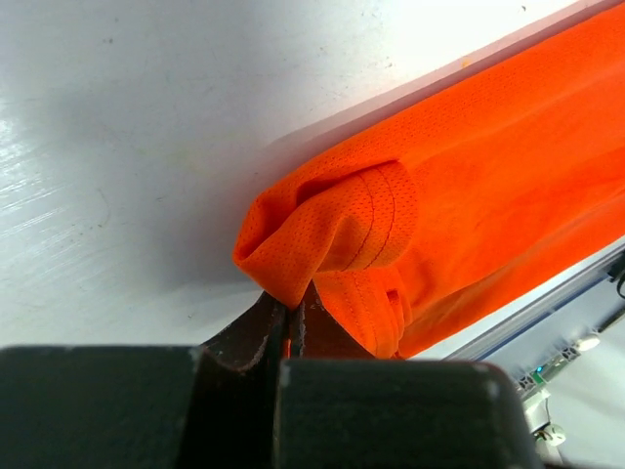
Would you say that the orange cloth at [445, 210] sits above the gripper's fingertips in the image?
Yes.

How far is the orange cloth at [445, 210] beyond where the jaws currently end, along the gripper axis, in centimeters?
3 centimeters.

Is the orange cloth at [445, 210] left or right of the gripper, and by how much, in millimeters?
Right 63 millimeters.

